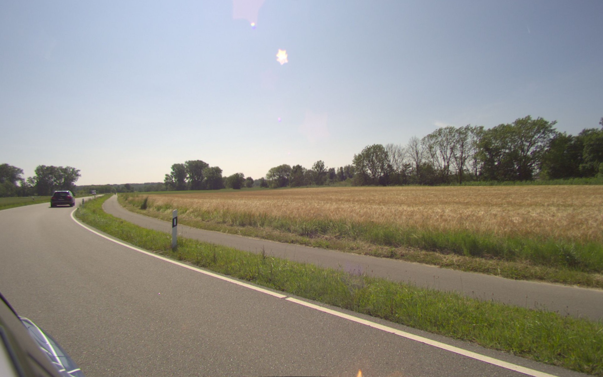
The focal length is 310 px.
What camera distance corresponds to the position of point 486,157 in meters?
69.5

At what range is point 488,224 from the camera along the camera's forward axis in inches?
372

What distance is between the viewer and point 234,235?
12.6 meters

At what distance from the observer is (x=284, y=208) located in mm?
17085

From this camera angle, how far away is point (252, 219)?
46.1 ft

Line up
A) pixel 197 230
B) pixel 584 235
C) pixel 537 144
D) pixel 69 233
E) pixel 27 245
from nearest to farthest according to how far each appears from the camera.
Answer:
pixel 584 235
pixel 27 245
pixel 69 233
pixel 197 230
pixel 537 144

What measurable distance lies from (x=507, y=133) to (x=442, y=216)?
69917mm

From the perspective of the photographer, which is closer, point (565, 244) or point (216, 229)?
point (565, 244)

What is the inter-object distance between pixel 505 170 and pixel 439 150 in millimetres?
14744

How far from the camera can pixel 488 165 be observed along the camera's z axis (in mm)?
71067

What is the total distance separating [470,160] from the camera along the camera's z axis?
71.1 meters

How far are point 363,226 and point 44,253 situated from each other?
9143 mm

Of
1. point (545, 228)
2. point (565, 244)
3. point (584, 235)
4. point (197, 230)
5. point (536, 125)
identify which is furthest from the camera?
point (536, 125)

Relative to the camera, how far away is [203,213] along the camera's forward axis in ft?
55.6

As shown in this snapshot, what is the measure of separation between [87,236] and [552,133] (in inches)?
3192

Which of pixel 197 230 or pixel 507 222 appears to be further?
pixel 197 230

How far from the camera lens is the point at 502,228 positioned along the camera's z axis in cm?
859

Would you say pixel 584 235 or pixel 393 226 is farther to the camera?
pixel 393 226

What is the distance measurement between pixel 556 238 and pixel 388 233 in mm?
3831

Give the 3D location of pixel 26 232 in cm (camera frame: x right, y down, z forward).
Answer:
(-1075, 176, 1245)

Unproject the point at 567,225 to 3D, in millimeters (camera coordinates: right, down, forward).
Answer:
(7393, 1010, 8542)

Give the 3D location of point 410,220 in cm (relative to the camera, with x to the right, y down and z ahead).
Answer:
(389, 110, 1075)

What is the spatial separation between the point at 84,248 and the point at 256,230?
5639mm
